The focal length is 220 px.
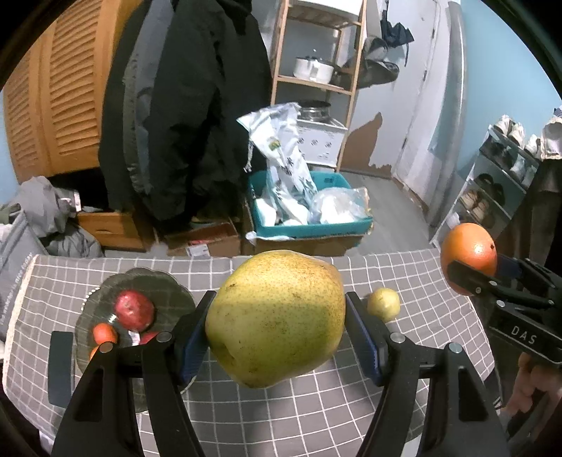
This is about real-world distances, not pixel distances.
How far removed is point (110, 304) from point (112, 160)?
407 millimetres

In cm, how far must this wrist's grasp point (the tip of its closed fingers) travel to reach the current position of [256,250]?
46.7

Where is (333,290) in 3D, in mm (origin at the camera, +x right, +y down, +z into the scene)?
(24, 24, 94)

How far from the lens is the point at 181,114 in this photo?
0.40 meters

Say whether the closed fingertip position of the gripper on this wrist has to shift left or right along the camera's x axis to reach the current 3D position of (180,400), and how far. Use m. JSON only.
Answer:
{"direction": "left", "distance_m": 0.029}

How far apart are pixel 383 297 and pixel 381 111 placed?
1.63 meters

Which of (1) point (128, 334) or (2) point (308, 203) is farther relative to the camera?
(2) point (308, 203)

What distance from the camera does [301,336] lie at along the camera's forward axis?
7.7 centimetres

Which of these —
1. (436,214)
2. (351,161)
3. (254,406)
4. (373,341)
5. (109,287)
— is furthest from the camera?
(351,161)

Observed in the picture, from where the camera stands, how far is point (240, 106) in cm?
49.0

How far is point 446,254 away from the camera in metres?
0.14

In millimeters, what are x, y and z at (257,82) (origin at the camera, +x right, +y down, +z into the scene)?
(-71, -490, 551)

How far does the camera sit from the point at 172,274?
1.193 feet

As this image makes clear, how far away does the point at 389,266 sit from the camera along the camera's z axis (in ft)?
1.50

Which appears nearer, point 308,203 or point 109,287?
point 109,287

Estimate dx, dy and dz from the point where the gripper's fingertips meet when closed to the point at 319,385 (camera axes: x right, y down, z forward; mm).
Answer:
(62, 193, 141)

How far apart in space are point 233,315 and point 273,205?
0.56 meters

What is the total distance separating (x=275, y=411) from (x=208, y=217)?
78.7cm

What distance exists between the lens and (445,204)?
122.9cm

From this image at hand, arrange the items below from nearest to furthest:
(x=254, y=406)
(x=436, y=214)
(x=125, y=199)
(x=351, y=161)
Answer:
1. (x=254, y=406)
2. (x=125, y=199)
3. (x=436, y=214)
4. (x=351, y=161)

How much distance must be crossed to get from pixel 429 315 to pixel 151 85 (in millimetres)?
850

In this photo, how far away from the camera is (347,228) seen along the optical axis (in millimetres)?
605

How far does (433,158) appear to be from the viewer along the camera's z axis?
135.2 centimetres

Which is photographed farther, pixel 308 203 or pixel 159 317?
pixel 308 203

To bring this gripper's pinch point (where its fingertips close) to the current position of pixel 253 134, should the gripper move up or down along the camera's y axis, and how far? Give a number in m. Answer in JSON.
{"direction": "up", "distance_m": 0.279}

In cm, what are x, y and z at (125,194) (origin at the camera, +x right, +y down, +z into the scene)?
(-46.1, -12.7, 51.5)

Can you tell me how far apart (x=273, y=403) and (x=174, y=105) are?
1.969 ft
